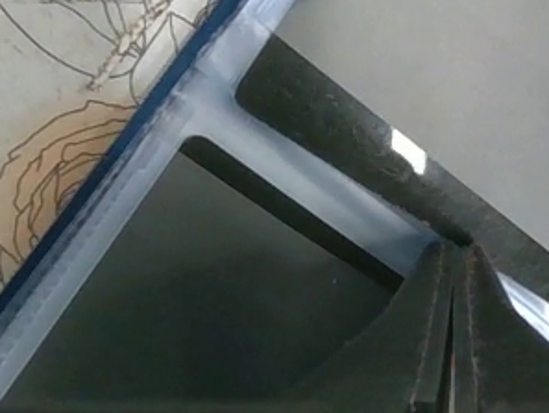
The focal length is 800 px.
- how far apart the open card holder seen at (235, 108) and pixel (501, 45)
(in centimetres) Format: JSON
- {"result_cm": 4.8}
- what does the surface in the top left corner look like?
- it's a pale surface with dark flower-like line drawings and a patch of orange-tan.
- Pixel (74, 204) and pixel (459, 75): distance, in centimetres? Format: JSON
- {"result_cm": 6.7}
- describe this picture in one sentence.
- a close-up of an open holder with clear plastic pockets and a blue edge, lying on a flower-patterned surface with dark gripper fingers reaching in at the bottom right.
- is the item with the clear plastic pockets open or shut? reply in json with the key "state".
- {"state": "open"}
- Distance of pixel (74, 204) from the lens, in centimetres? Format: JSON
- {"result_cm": 13.7}
